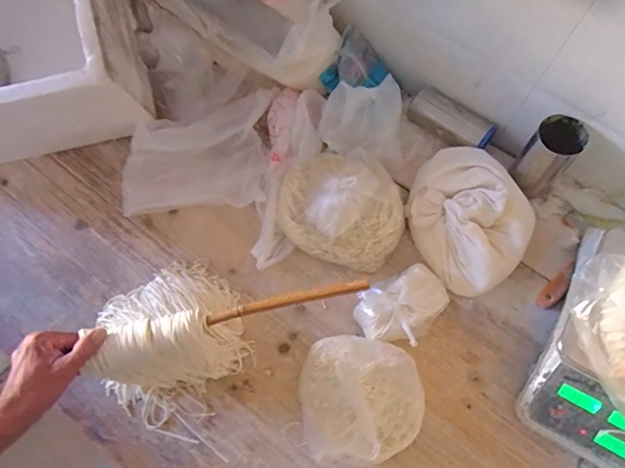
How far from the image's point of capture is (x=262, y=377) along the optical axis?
0.716 metres

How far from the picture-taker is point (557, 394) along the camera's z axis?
63.7cm

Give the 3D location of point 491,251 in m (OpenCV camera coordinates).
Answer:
(0.291, 0.028, 0.732)

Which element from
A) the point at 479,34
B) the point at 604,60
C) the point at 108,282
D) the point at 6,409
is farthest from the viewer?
the point at 108,282

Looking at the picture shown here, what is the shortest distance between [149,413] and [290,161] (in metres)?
0.469

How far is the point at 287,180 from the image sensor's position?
2.524 feet

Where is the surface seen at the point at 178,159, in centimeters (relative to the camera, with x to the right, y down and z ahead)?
(-23.9, -13.2, 80.3)

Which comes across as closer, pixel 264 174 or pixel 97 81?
pixel 97 81

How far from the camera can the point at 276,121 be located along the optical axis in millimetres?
801

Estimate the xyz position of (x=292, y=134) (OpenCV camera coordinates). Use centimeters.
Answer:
(-3.5, -17.4, 79.1)

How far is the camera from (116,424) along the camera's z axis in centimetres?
69.8

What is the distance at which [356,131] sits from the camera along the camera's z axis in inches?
30.27

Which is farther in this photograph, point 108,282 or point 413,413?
point 108,282

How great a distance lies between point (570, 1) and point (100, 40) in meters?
0.612

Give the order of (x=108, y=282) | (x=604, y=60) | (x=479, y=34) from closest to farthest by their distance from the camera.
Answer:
(x=604, y=60) → (x=479, y=34) → (x=108, y=282)

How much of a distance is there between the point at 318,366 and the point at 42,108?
0.543m

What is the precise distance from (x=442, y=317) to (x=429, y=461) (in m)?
0.217

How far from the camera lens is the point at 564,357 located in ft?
2.053

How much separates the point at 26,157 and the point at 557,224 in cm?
95.3

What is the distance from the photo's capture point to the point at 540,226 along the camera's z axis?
0.769 metres

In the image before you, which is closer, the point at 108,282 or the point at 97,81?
the point at 97,81

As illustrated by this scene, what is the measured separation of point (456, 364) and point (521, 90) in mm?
453

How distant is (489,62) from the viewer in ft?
2.410
